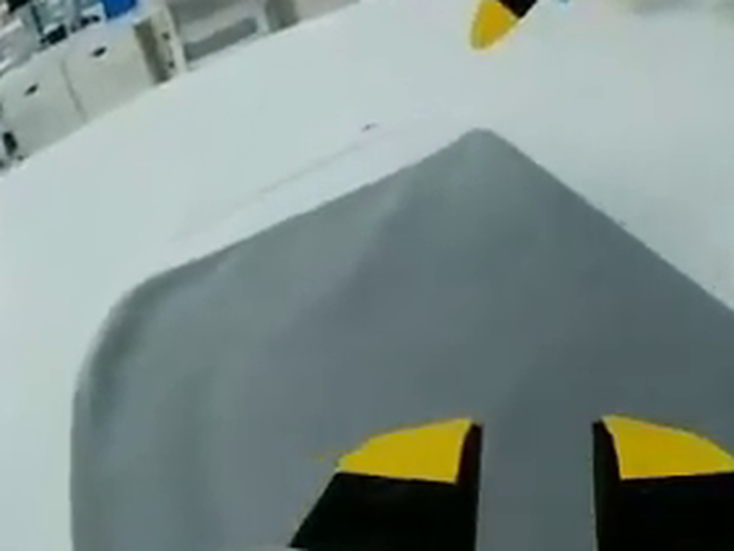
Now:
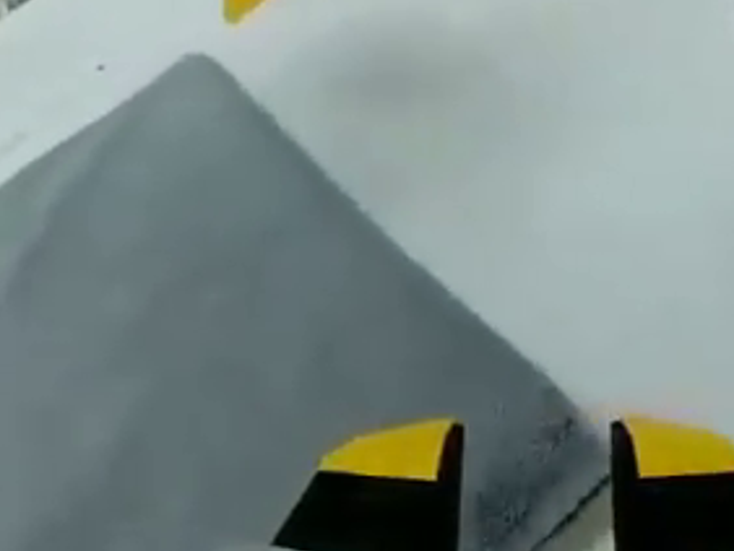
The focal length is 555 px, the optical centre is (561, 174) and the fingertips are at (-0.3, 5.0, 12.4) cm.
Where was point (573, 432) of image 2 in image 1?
out of view
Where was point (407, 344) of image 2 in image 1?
[711, 367]
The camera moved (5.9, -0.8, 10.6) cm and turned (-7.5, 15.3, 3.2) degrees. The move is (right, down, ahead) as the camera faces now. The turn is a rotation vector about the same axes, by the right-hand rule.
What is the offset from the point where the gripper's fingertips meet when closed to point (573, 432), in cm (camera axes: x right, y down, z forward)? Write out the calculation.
Match in image 1: out of view, so can't triangulate
Estimated depth ≈ 15.5 cm
Right of the camera ≈ 0.4 cm
Down from the camera ≈ 7.8 cm
From the fingertips = (right, down, depth) − fingertips = (0.4, 7.8, 15.5) − (-0.3, 5.0, 12.4) = (0.7, 2.8, 3.1) cm
Between the fingers? no
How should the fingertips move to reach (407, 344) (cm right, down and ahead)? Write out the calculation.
Match in image 1: (711, 367)
Lens distortion: too large to triangulate
Estimated depth ≈ 17.9 cm
Right of the camera ≈ -5.3 cm
Down from the camera ≈ 5.8 cm
From the fingertips = (right, down, depth) − fingertips = (-5.3, 5.8, 17.9) − (-0.3, 5.0, 12.4) = (-5.0, 0.8, 5.5) cm
Between the fingers? no
